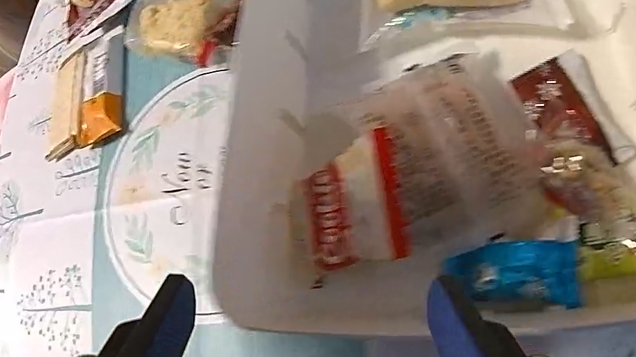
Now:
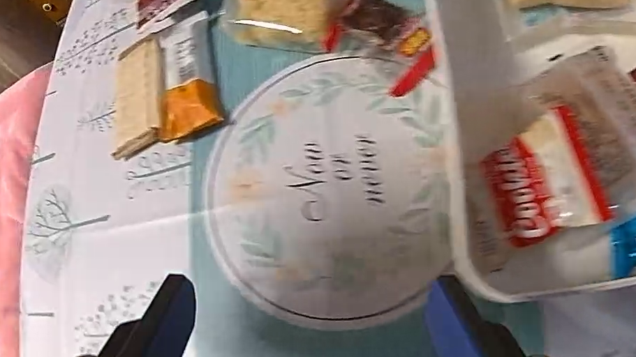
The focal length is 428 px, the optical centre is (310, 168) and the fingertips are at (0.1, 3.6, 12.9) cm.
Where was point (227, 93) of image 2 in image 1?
[130, 104]
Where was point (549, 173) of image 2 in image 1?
[352, 201]
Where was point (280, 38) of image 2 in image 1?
[169, 53]
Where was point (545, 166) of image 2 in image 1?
[349, 193]
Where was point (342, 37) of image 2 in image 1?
[215, 52]
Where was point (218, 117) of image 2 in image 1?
[117, 127]
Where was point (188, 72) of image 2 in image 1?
[100, 86]
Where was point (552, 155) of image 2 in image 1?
[358, 182]
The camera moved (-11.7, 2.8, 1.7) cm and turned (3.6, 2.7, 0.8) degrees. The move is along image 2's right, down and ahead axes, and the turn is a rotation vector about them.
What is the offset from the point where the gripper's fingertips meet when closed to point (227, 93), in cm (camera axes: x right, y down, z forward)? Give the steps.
Same point in image 1: (130, 104)
Lens distortion: too large to triangulate
Depth by eye ≈ 35.1 cm
Right of the camera ≈ -7.0 cm
Down from the camera ≈ -6.3 cm
Offset = (right, down, depth) - fingertips = (-7.0, -6.3, 35.1) - (0.1, 3.6, 12.9) = (-7.1, -9.9, 22.2) cm
Would the fingertips close on that exact spot? no
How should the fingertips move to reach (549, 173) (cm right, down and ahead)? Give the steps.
Same point in image 1: (352, 201)
Lens distortion: too large to triangulate
Depth by eye ≈ 20.5 cm
Right of the camera ≈ 12.9 cm
Down from the camera ≈ 0.3 cm
Offset = (right, down, depth) - fingertips = (12.9, 0.3, 20.5) - (0.1, 3.6, 12.9) = (12.8, -3.3, 7.6) cm
Would the fingertips close on that exact spot? no
